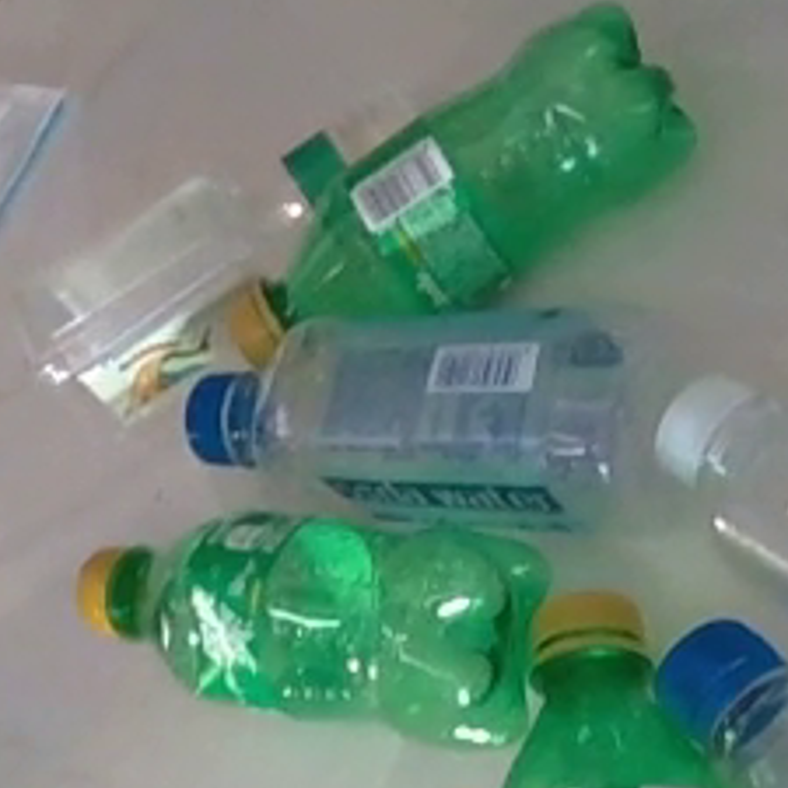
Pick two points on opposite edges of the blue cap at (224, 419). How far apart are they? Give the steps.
Actual size ≈ 2.9 cm
Opposite edges: (224, 376), (224, 464)
Size in the image = 464 − 376 = 88 px
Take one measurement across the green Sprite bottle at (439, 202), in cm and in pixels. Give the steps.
Actual size ≈ 15.9 cm
Opposite edges: (224, 308), (671, 90)
Size in the image = √((671 − 224)² + (308 − 90)²) = 497 px
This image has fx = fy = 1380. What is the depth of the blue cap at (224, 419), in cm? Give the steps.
Distance from the camera = focal length × actual size / size in the image = 1380 × 2.9 / 88 = 45.5 cm
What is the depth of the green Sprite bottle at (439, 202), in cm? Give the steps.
Distance from the camera = focal length × actual size / size in the image = 1380 × 15.9 / 497 = 44.1 cm
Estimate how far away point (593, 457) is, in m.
0.371
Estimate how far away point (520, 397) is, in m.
0.380
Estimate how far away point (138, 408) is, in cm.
51.6
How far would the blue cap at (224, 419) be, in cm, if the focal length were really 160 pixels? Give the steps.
Distance from the camera = focal length × actual size / size in the image = 160 × 2.9 / 88 = 5.3 cm
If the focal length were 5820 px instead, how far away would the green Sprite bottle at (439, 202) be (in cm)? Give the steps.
Distance from the camera = focal length × actual size / size in the image = 5820 × 15.9 / 497 = 186.2 cm
